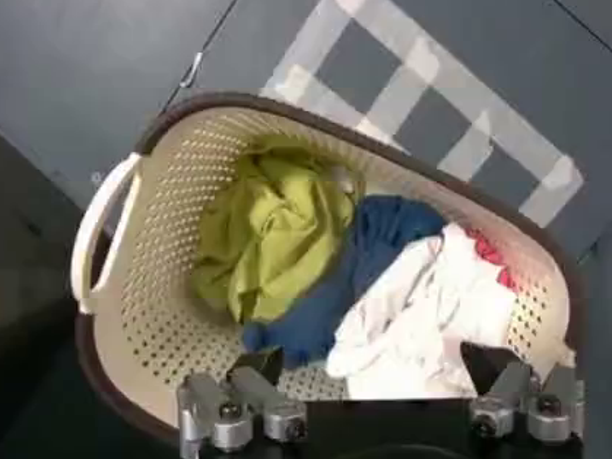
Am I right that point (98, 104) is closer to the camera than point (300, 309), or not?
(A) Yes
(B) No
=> B
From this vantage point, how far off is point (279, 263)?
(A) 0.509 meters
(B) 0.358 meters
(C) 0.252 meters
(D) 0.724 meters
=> A
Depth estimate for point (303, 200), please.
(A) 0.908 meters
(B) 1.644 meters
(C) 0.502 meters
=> C
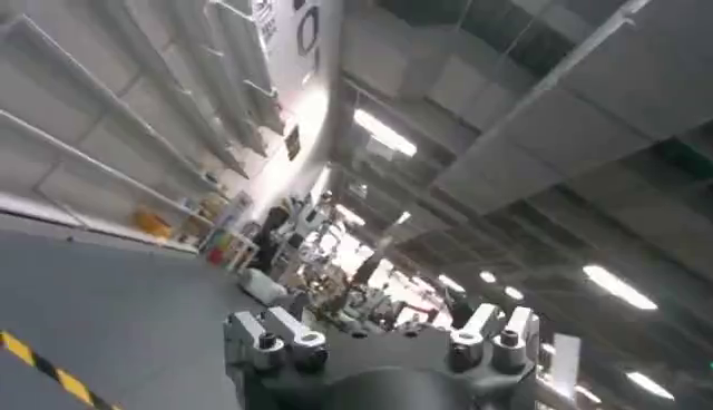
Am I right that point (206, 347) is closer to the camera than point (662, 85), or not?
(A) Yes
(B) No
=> A
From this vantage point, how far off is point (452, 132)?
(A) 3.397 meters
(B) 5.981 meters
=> B
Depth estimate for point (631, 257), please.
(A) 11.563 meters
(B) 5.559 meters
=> B
